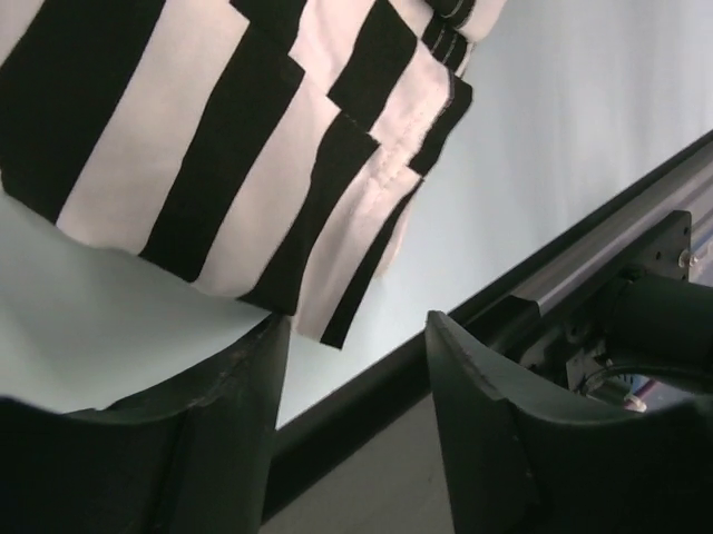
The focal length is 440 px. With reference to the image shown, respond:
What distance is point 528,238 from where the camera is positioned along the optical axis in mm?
231

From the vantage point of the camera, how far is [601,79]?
0.773 feet

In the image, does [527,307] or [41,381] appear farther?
[527,307]

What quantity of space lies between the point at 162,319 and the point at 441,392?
0.089 m

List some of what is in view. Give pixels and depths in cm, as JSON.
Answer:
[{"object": "striped hem", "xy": [223, 145], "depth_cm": 12.9}]

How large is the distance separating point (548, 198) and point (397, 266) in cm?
10.5

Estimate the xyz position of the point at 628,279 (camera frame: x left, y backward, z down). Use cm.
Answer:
(-16.7, -26.7, 0.9)

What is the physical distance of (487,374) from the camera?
9.0 cm

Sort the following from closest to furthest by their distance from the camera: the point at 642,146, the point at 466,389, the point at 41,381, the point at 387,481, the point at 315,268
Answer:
the point at 466,389
the point at 41,381
the point at 315,268
the point at 387,481
the point at 642,146

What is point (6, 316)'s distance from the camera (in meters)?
0.113

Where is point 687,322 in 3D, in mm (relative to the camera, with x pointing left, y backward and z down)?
(-178, -232, 31)

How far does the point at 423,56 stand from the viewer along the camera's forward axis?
16.1 cm

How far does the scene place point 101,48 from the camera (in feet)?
0.358

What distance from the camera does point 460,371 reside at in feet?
0.332

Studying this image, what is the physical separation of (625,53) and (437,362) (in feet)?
0.737

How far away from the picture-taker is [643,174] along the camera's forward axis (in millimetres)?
283

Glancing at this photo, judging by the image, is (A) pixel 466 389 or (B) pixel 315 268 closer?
(A) pixel 466 389

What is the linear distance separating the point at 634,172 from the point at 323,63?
0.232 m
